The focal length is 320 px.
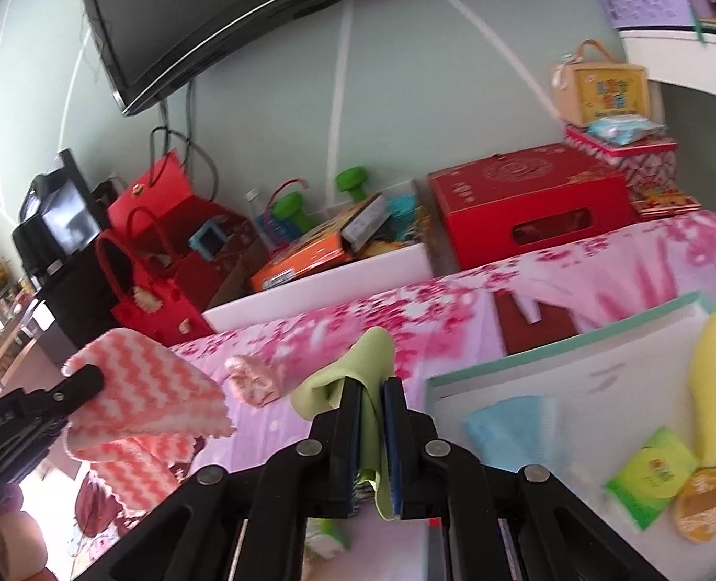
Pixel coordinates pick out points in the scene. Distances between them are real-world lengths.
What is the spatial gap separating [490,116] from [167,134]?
73.3cm

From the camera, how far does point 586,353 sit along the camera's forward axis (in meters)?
0.223

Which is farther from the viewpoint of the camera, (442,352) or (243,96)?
(243,96)

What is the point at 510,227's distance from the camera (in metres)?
0.440

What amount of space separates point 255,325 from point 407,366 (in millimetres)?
294

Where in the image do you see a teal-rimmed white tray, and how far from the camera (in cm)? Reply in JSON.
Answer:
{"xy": [545, 366], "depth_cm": 23.6}

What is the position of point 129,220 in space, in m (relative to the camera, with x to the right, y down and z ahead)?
(-0.514, -0.162, 0.578)

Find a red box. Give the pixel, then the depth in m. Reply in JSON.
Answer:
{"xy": [529, 205], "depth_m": 0.424}

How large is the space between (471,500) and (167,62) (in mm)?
717

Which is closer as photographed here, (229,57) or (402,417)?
(402,417)

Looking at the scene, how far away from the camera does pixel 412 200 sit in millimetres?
626

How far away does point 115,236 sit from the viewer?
47.3 cm

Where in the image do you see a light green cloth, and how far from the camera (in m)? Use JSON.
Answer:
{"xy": [362, 366], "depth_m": 0.131}

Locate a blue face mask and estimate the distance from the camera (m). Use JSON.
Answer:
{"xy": [513, 428], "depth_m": 0.184}

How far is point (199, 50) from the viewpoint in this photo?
40.7cm

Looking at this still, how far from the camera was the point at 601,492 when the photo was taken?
0.137 m

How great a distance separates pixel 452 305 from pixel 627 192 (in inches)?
14.95

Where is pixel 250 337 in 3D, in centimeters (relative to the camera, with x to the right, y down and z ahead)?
(-16.9, 7.3, 48.1)

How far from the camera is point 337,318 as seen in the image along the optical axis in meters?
0.434

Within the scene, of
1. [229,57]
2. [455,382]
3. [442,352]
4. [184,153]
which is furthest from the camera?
[184,153]

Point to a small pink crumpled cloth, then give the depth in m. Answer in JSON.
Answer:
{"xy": [253, 381], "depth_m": 0.343}

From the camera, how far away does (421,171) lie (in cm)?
67.0
